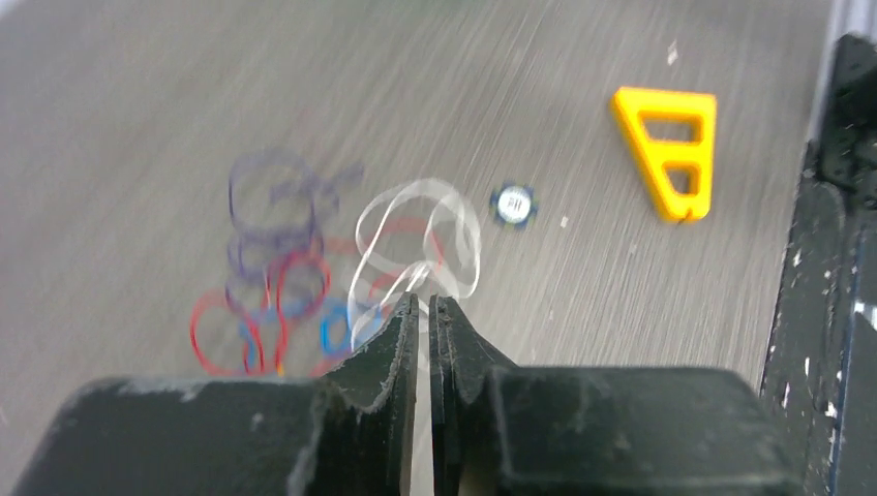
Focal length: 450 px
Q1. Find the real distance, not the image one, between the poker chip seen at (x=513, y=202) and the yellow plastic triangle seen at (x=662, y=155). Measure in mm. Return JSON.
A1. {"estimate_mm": 141}

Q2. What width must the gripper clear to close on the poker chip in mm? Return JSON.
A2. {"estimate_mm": 39}

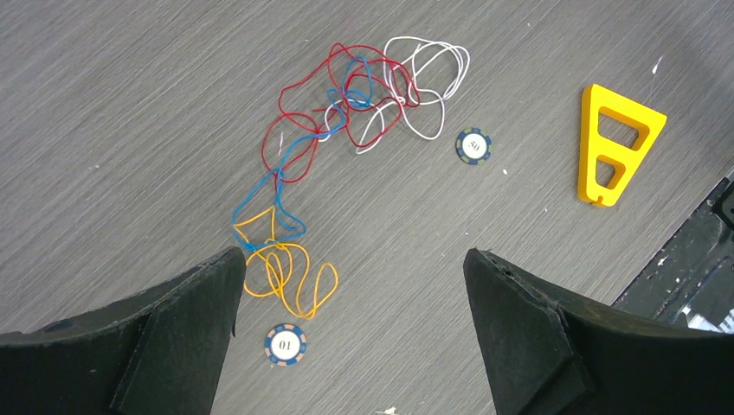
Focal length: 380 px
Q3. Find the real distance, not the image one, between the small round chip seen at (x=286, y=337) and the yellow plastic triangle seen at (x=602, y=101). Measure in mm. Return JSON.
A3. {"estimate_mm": 422}

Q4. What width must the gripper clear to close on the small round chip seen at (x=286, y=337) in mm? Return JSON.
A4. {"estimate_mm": 40}

